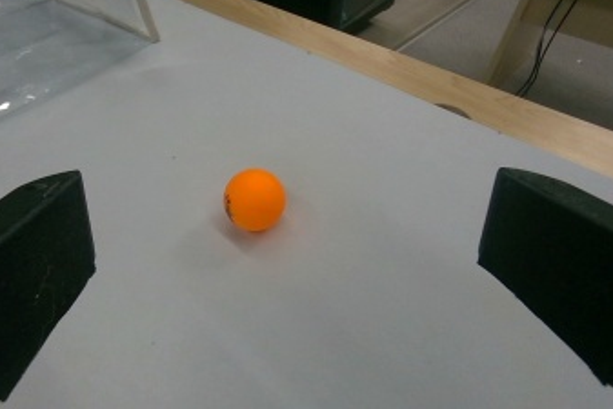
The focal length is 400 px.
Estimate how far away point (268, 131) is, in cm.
33.3
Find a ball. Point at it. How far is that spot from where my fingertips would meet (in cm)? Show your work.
Where the fingertips would meet: pixel (288, 213), depth ~ 11.2 cm
Ball: pixel (255, 199), depth ~ 24.0 cm
Forward = object depth - fingertip depth = 24.0 - 11.2 = 12.8 cm
Right of the fingertips ~ -1.0 cm
Down from the fingertips ~ -0.1 cm
Straight-line distance = sqrt(forward**2 + right**2 + down**2) = sqrt(12.8**2 + (-1.0)**2 + (-0.1)**2) = 12.8 cm
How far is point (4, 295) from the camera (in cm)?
6.1
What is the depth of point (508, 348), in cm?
20.5
